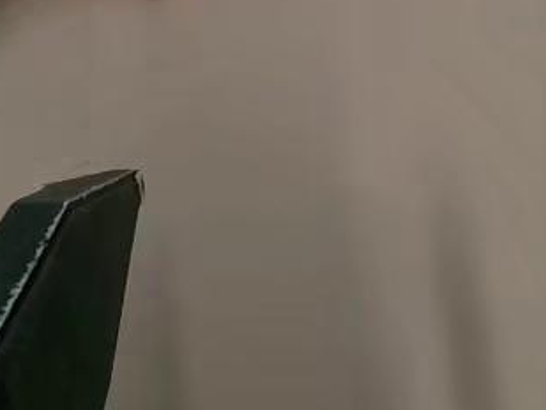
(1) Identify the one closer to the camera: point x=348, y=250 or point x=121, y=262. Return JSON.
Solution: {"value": "point x=121, y=262"}
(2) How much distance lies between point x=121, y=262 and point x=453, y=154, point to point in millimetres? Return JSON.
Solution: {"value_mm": 124}
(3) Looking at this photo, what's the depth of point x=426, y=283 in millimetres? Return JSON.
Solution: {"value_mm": 182}
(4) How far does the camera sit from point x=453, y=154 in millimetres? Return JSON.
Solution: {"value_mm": 194}
